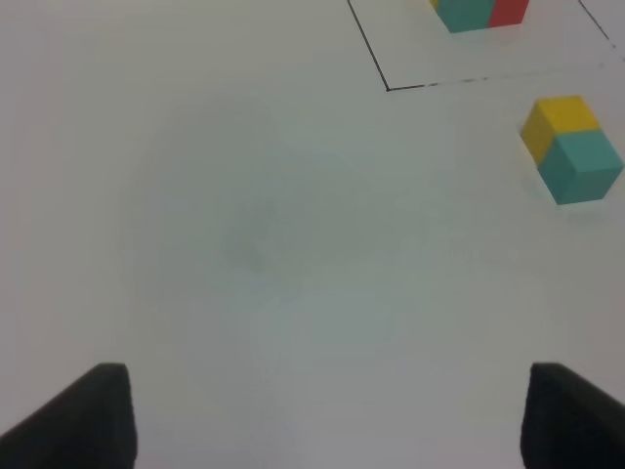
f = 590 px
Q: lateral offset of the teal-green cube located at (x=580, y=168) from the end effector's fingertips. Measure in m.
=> right 0.191 m
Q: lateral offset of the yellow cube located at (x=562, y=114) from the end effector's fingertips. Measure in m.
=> right 0.192 m
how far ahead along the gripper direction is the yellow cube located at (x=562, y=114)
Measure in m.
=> 0.368 m
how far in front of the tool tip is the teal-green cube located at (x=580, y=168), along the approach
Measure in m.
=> 0.319 m
